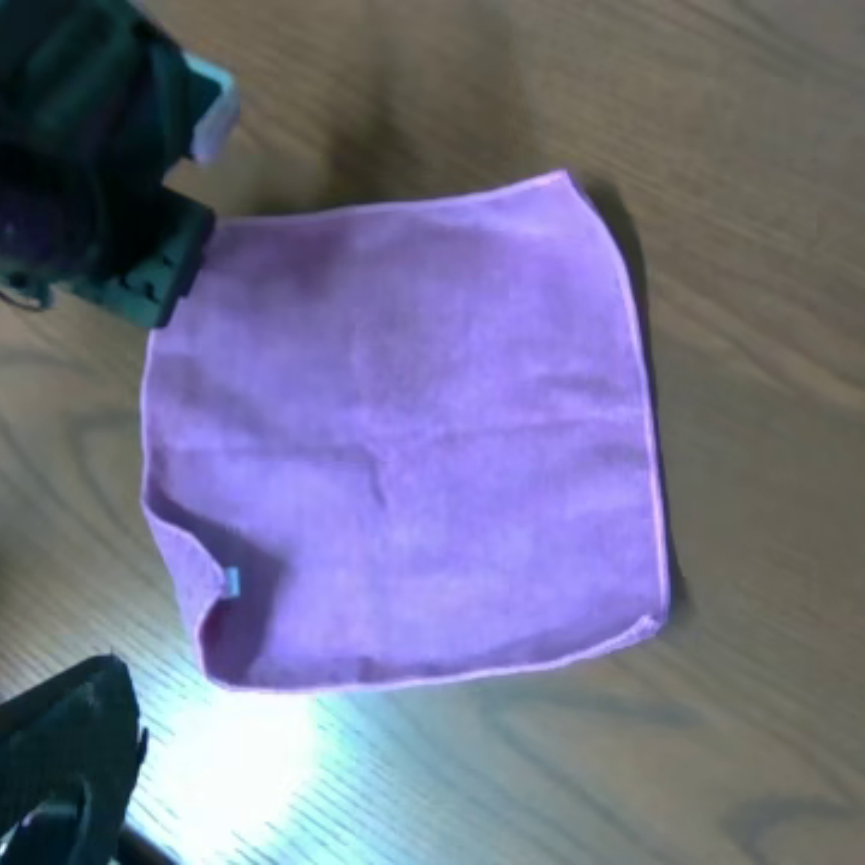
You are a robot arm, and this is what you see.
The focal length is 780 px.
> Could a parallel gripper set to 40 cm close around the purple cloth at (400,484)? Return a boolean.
true
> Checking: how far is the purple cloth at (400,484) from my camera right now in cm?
about 44.7 cm
